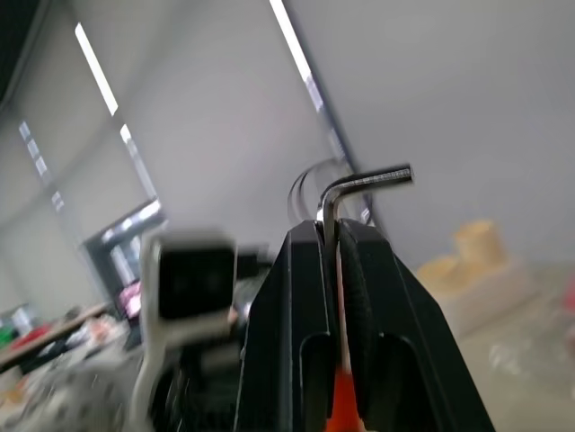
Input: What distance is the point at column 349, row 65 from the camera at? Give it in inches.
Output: 33.3in
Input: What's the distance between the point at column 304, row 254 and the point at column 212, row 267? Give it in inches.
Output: 4.5in
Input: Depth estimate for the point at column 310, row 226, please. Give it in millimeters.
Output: 87mm
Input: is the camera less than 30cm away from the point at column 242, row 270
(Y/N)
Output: Y
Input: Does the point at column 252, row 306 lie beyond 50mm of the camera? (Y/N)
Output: Y
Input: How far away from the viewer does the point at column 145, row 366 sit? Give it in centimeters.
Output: 17.1cm
